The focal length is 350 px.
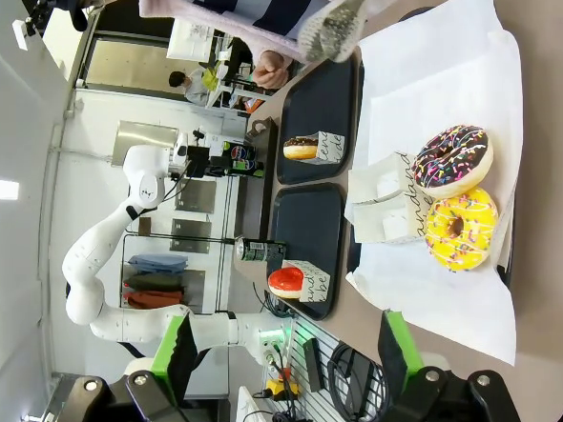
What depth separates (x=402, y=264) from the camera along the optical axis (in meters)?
0.435

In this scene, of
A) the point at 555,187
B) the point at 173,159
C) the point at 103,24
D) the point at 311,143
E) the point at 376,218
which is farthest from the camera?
the point at 103,24

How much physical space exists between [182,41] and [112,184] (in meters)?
1.556

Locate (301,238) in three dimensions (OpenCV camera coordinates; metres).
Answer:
(0.042, 0.058, 0.736)

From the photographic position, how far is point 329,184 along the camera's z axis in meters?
0.649

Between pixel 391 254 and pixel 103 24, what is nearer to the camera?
pixel 391 254

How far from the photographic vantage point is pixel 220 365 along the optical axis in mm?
3054

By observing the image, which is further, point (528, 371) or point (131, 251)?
point (131, 251)

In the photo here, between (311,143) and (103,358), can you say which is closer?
(311,143)

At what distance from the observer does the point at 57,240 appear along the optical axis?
2754 mm

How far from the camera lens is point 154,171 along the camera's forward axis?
89.5 centimetres

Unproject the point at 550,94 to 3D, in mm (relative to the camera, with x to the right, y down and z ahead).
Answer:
(274, -121, 265)

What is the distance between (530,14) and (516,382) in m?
0.401

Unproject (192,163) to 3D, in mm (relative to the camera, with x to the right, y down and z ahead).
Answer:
(-240, -130, 912)

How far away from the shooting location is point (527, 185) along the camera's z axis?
29.6 centimetres

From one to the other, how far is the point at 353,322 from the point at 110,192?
114.89 inches

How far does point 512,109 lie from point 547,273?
167mm

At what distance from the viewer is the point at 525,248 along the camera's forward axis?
0.292 m

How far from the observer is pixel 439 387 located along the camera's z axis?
8.0 cm

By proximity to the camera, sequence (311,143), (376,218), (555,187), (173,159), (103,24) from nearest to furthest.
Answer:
(555,187) < (376,218) < (311,143) < (173,159) < (103,24)

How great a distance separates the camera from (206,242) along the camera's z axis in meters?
3.218

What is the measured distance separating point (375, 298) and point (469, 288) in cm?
15.3

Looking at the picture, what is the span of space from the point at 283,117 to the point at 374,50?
40.3 centimetres
